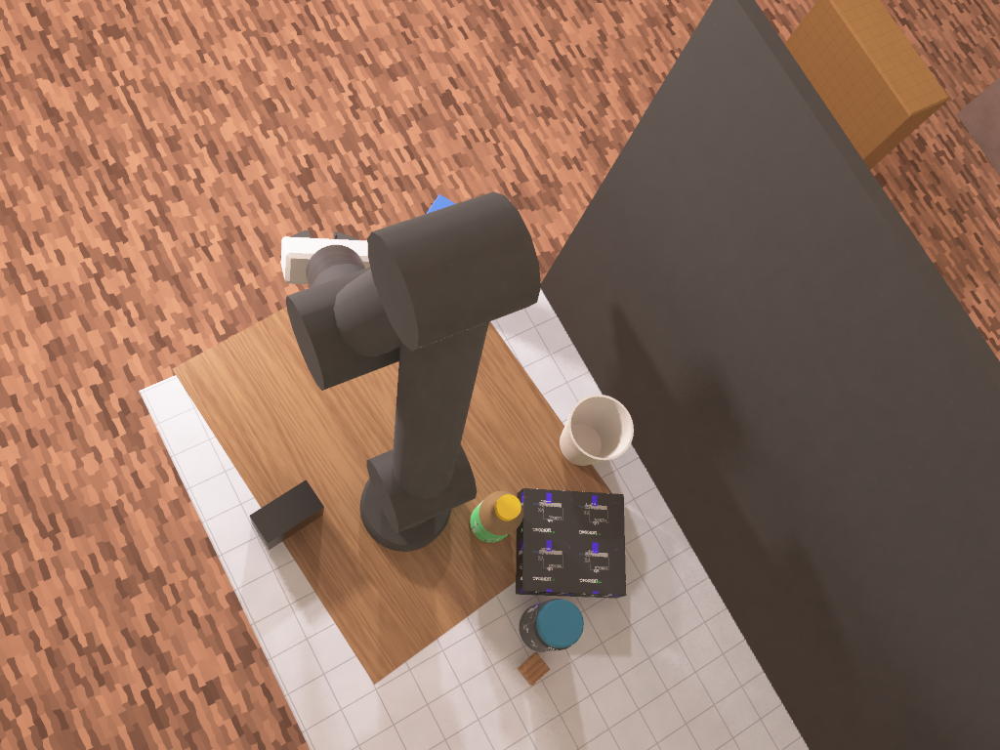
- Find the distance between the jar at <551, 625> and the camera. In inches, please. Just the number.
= 43.0
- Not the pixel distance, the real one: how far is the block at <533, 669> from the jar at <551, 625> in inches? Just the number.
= 4.0
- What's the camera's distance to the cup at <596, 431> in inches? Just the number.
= 50.6
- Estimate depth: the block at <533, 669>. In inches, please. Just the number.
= 45.6
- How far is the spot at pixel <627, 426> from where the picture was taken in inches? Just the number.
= 47.7
